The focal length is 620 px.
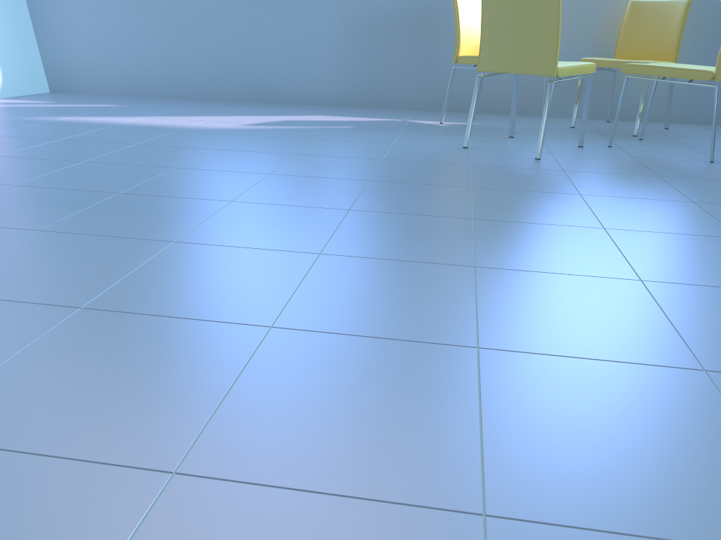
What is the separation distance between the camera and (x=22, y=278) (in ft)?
4.09

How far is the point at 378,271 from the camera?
134 cm

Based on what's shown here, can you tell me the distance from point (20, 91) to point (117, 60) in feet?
2.18

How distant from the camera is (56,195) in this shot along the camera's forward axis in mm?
1847

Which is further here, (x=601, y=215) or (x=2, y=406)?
(x=601, y=215)

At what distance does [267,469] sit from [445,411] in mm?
259

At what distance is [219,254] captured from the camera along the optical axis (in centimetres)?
141

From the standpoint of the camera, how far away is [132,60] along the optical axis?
14.1 ft

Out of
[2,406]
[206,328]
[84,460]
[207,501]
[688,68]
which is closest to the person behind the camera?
[207,501]

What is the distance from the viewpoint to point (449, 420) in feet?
2.74

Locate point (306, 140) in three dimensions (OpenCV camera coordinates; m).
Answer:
(-0.25, -0.60, 2.89)

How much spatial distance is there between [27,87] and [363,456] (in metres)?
4.42

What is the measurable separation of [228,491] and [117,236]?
98cm

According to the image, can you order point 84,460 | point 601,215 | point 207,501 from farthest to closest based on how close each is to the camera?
point 601,215
point 84,460
point 207,501

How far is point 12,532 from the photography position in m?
0.63

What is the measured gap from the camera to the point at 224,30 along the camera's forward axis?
4.13m

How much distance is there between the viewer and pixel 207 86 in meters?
4.28

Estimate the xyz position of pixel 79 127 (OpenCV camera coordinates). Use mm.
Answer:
(-1362, -692, 3032)

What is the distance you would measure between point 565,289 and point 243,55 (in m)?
3.46

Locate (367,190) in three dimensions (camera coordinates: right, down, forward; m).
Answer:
(0.02, -0.26, 2.01)

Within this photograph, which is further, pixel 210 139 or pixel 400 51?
pixel 400 51

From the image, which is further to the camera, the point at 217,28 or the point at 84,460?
the point at 217,28

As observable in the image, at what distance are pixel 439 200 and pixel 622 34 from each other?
2.42m
